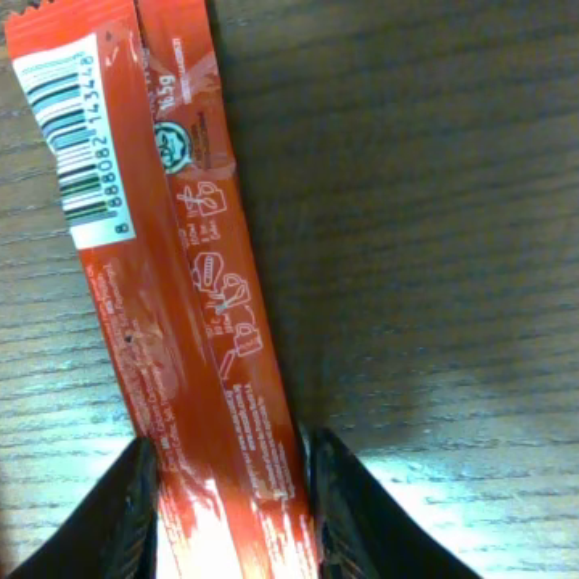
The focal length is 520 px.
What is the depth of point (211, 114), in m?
0.085
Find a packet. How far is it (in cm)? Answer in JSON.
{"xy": [74, 37], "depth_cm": 8.3}
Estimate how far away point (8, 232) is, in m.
0.098
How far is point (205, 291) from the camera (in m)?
0.090
